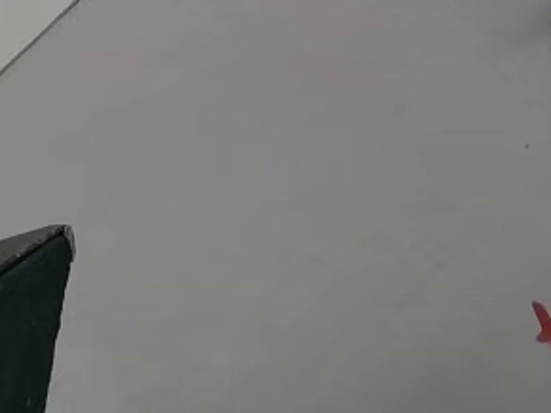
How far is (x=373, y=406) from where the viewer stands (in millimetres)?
205

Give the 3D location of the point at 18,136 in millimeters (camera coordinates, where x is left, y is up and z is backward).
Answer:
(93, 25, -269)

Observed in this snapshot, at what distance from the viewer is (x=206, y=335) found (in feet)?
0.72

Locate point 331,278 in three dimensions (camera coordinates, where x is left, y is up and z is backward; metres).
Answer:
(-0.017, -0.022, -0.230)

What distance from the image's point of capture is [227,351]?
0.22 meters

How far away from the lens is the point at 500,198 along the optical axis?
0.809ft

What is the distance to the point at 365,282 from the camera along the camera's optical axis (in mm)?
229

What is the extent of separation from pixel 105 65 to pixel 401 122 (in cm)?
11.6

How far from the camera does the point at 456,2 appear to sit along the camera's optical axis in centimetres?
30.2

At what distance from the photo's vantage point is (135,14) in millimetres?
308

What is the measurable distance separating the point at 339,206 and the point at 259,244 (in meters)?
0.03

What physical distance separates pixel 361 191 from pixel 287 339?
0.06 m

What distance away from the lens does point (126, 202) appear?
249mm

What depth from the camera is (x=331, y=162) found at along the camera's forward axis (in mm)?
257

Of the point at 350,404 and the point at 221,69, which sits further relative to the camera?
the point at 221,69

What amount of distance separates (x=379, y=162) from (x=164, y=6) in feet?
0.39

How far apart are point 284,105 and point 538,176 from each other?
9.1 centimetres

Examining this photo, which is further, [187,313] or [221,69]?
[221,69]

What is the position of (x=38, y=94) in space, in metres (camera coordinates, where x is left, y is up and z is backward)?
(0.089, 0.042, -0.281)
